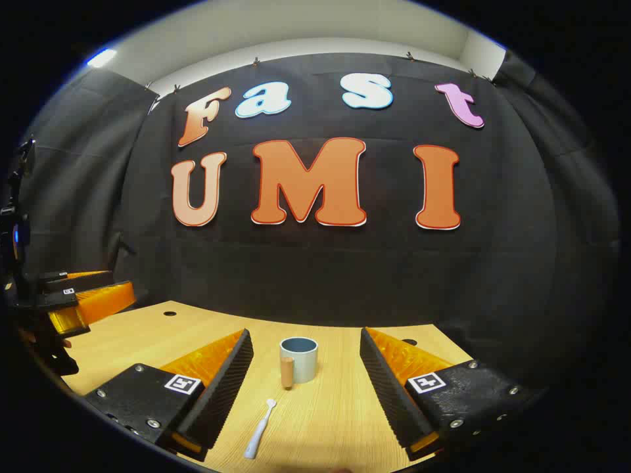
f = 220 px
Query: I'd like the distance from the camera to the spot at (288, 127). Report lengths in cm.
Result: 65.3 cm
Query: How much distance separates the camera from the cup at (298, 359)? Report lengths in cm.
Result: 33.3 cm
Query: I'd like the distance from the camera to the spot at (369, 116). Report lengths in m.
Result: 0.613 m
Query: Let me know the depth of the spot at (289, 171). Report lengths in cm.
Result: 65.1 cm
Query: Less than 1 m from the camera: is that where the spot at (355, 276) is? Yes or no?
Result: yes
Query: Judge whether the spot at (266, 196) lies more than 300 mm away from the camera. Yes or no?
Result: yes
